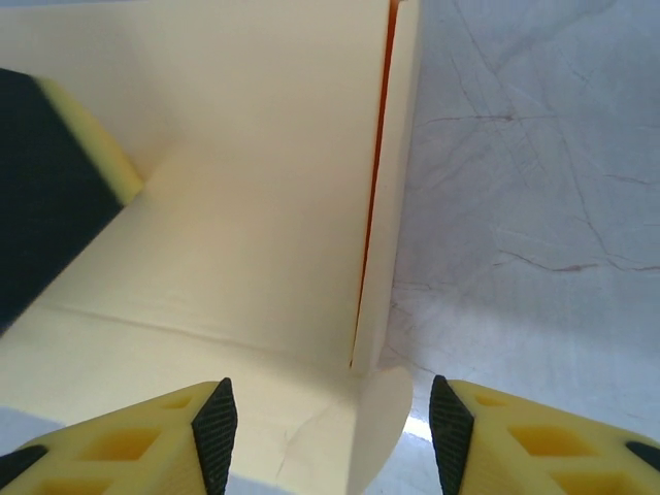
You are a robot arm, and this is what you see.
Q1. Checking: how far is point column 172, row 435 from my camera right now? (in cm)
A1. 6.6 cm

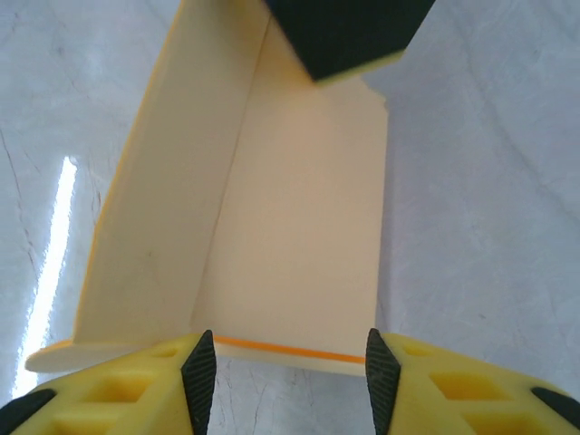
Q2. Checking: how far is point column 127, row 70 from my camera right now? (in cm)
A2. 22.9 cm

